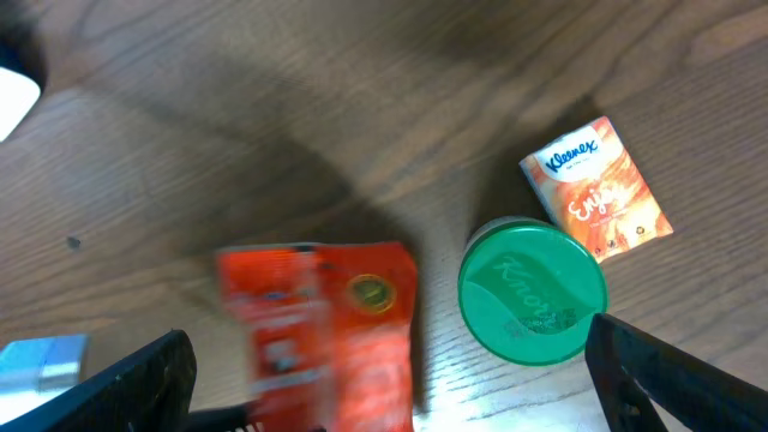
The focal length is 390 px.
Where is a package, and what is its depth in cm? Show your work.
Location: (585, 179)
Opposite edges: (561, 136), (627, 249)
Span in the image = √((627 - 561)² + (249 - 136)²) = 131 px
Physical span ≈ 7.2 cm
Depth = focal length · physical span / span in the image = 390 · 7.2 / 131 = 21.4 cm
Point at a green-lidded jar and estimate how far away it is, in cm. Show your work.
Location: (532, 281)
Opposite edges: (492, 352), (562, 233)
Span in the image = √((562 - 492)² + (352 - 233)²) = 138 px
Physical span ≈ 6.4 cm
Depth = focal length · physical span / span in the image = 390 · 6.4 / 138 = 18.1 cm
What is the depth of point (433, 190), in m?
0.269
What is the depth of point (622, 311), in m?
0.243
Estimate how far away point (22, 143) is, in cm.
36.3
